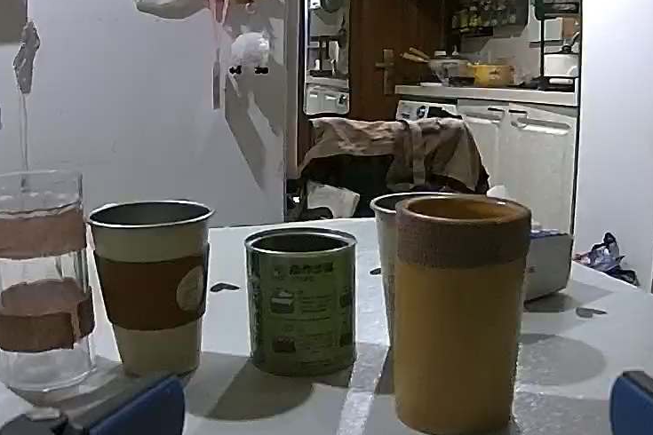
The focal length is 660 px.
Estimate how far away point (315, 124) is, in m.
1.407
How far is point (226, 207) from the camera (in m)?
1.376
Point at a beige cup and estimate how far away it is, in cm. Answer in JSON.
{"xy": [154, 248], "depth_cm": 36.3}
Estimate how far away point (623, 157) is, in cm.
189.8
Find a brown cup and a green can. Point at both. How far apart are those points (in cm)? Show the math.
Brown cup: pixel (459, 280), depth ≈ 31.5 cm
Green can: pixel (301, 272), depth ≈ 39.0 cm
Difference in the image plane ≈ 8.8 cm
Depth difference = 39.0 - 31.5 = 7.5 cm
Distance = sqrt(difference in the image plane^2 + depth difference^2) = sqrt(8.8^2 + 7.5^2) = 11.6 cm
